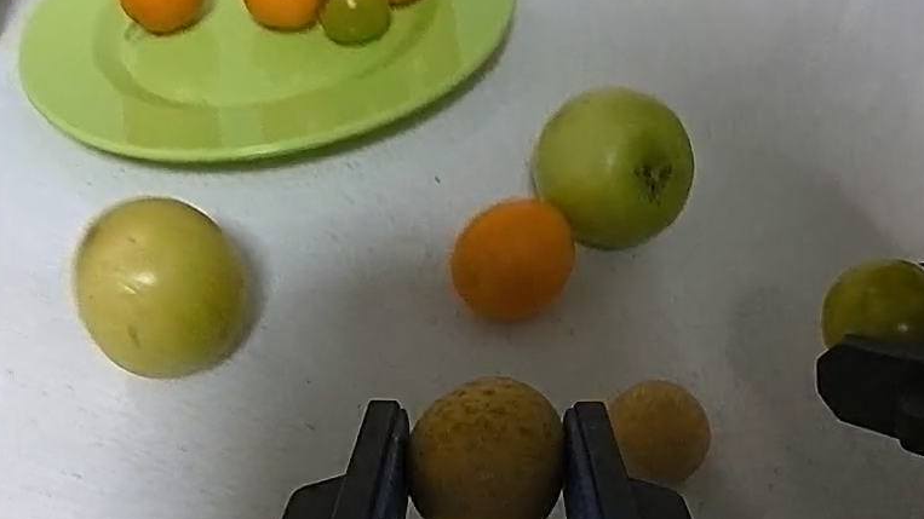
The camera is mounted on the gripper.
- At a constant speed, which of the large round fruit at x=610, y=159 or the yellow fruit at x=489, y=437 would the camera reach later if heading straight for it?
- The large round fruit.
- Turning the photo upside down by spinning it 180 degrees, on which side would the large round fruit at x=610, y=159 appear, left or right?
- Left.
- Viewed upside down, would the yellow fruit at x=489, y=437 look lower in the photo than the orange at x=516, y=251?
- No.
